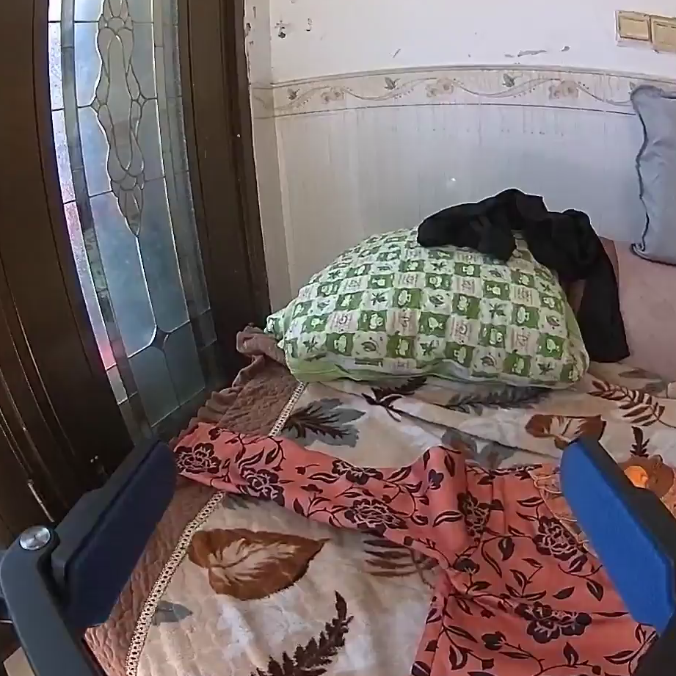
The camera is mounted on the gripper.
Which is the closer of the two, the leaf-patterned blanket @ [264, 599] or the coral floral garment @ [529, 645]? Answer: I'd say the coral floral garment.
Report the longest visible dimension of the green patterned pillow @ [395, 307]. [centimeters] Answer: Approximately 48.8 centimetres.
